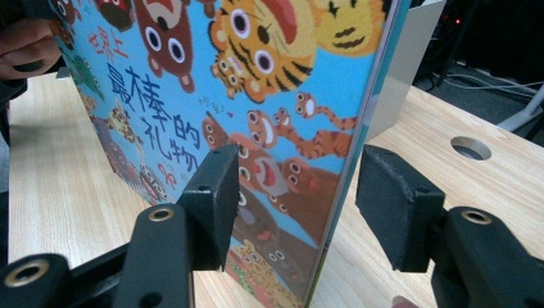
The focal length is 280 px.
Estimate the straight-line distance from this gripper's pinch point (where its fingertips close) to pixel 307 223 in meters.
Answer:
0.025

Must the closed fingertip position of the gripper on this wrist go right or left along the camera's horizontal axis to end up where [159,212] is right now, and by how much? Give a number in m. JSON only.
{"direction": "left", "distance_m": 0.037}

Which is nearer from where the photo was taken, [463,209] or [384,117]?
[463,209]

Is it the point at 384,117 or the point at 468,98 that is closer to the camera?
the point at 384,117

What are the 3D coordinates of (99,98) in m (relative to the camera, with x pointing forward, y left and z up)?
(0.243, 0.150, 0.050)

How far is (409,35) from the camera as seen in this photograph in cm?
28.6

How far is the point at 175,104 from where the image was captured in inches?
6.48

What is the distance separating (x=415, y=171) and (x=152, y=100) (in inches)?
6.33

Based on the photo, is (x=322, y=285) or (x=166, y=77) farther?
(x=322, y=285)

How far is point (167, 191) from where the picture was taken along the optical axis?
0.795 ft

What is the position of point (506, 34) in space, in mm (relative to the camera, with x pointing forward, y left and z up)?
(1651, -1404, 721)

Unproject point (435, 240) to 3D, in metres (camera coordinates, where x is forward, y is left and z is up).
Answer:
(0.072, -0.043, -0.022)

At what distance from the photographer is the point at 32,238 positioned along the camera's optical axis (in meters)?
0.267

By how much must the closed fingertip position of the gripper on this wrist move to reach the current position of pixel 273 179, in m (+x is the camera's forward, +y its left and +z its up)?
(0.010, 0.008, -0.002)

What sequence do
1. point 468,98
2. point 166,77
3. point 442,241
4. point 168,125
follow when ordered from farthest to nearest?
point 468,98
point 168,125
point 166,77
point 442,241

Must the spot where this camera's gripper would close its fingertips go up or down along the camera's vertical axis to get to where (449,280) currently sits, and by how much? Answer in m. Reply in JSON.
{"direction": "down", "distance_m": 0.023}

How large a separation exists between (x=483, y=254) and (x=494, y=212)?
314mm

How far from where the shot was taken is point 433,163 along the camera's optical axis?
351mm

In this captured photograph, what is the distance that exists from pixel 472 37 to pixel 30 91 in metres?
2.195

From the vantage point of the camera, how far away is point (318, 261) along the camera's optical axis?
0.473ft

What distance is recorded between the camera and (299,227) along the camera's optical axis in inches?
5.14

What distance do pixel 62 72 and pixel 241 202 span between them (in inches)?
21.20

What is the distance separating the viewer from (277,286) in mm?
191

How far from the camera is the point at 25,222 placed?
0.279 m

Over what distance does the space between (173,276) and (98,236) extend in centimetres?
27.1

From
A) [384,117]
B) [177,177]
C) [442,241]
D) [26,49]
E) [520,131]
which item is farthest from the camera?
[520,131]
